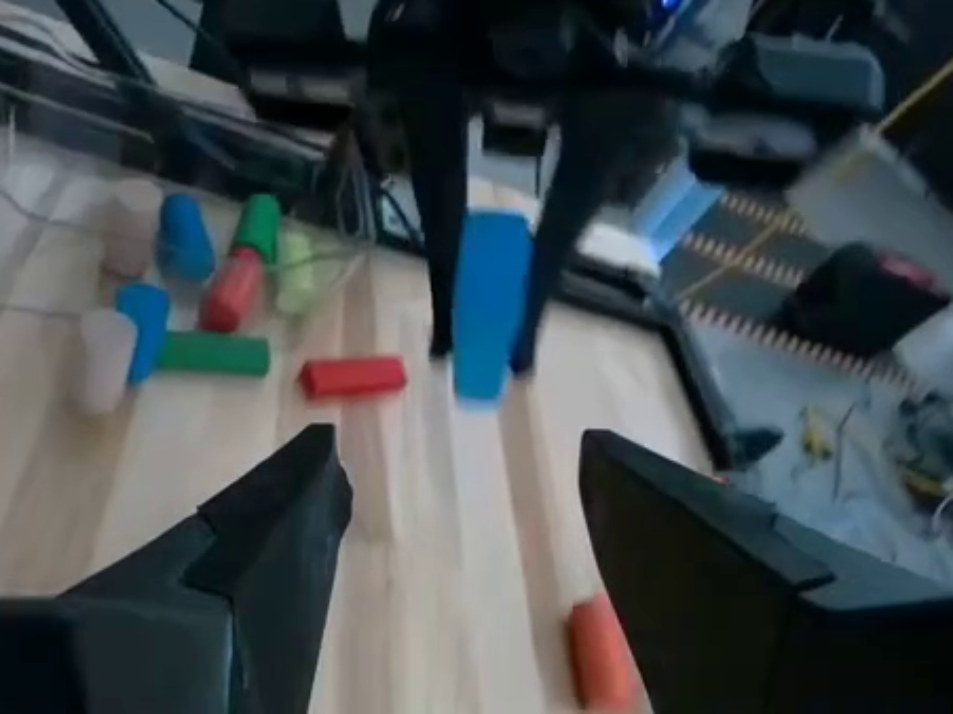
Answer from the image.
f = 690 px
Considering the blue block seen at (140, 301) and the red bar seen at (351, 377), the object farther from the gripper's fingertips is the red bar.
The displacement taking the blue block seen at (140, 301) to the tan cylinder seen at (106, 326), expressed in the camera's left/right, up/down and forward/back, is 0.4 in to the left, 0.6 in down and 0.8 in back.
